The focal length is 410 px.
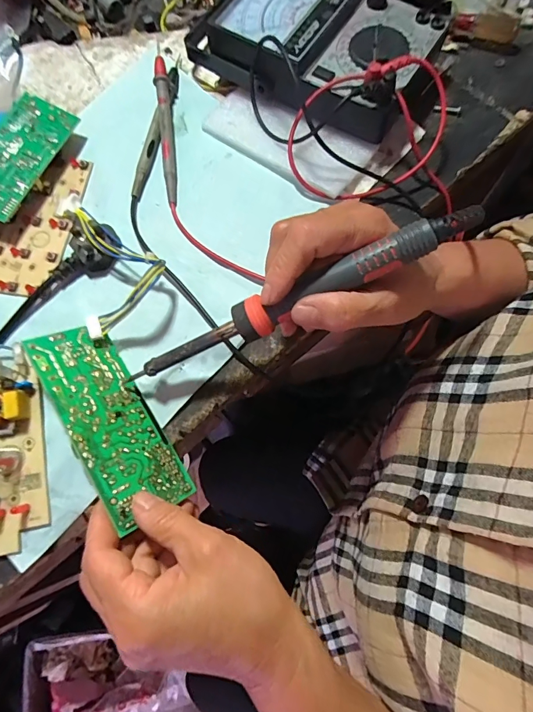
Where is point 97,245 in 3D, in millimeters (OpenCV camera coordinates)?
(-126, -82, 307)

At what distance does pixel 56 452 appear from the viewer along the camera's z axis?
0.287 m

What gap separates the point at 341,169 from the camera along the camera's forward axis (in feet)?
1.055

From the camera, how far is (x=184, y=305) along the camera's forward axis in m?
0.311

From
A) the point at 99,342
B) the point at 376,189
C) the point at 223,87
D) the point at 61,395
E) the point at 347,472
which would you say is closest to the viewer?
the point at 61,395

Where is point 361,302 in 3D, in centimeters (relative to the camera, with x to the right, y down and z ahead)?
(5.4, -3.0, 23.5)

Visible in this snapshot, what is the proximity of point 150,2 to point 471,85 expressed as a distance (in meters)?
0.313

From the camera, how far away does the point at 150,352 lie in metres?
0.304

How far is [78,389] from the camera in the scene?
273 mm

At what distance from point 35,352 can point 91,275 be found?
82mm

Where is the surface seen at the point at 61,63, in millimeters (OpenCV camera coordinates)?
(-182, -260, 369)

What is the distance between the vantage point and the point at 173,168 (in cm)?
33.6

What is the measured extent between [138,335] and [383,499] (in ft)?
0.719

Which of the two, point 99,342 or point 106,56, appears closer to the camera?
point 99,342

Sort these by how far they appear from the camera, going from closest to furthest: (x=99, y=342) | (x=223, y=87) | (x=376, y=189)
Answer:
1. (x=99, y=342)
2. (x=376, y=189)
3. (x=223, y=87)

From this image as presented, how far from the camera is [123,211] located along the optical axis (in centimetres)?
33.8

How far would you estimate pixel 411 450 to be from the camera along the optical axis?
0.986 feet

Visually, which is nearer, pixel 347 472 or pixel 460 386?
pixel 460 386

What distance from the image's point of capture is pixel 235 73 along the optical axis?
0.340 m

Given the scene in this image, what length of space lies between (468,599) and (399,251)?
7.40 inches

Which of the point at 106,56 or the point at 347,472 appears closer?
the point at 106,56

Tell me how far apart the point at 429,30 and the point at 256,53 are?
5.43 inches

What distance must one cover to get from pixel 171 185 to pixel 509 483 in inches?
12.33
